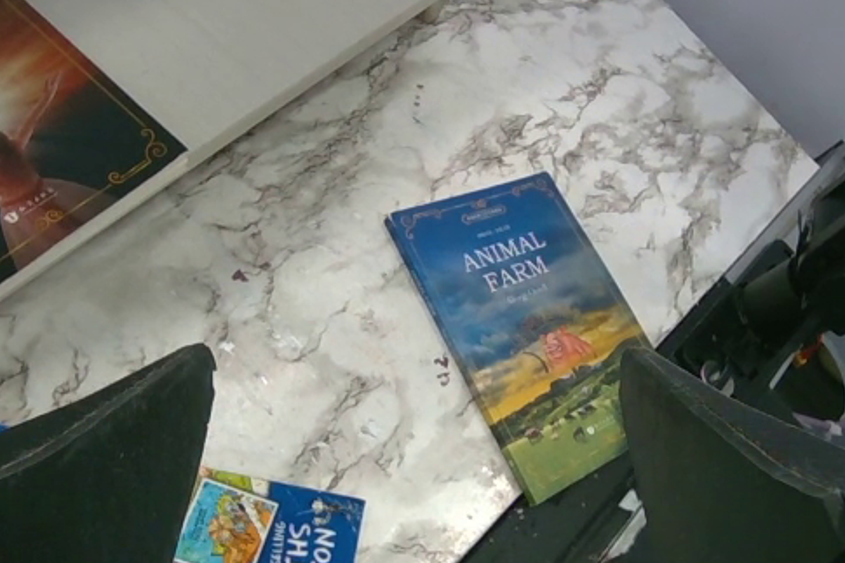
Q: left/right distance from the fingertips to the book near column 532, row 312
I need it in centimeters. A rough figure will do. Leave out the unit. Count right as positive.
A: 7
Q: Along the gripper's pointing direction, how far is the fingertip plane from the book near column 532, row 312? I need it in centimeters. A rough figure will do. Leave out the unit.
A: 20
